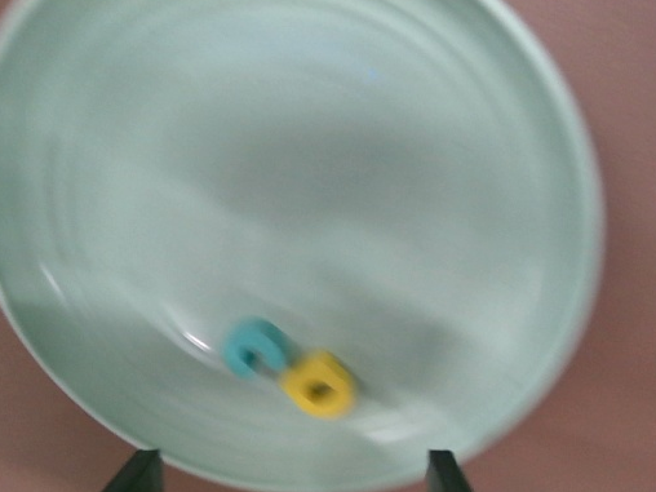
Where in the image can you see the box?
I can't tell, because I don't see any box.
distance camera the point at (629, 184)
Answer in centimetres.
The camera is 16.1 cm from the point at (629, 184).
does the camera sit more than 20 cm from the green plate located at (283, 140)
Answer yes or no.
No.
